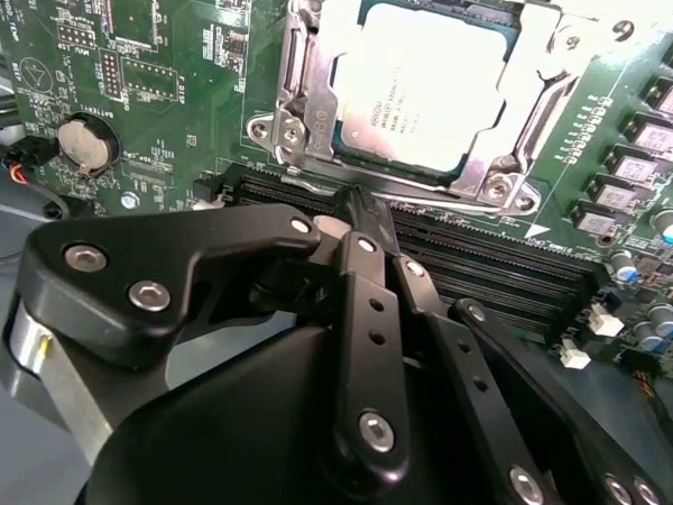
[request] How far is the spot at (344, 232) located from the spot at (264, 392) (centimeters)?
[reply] 6.2 centimeters.
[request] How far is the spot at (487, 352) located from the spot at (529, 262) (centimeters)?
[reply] 7.0 centimeters.
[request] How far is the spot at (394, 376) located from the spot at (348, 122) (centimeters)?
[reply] 8.8 centimeters.
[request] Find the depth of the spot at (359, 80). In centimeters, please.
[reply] 13.0 centimeters.
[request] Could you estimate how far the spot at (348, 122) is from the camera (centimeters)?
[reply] 13.9 centimeters.
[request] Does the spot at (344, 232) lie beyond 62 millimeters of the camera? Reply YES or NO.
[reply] YES.
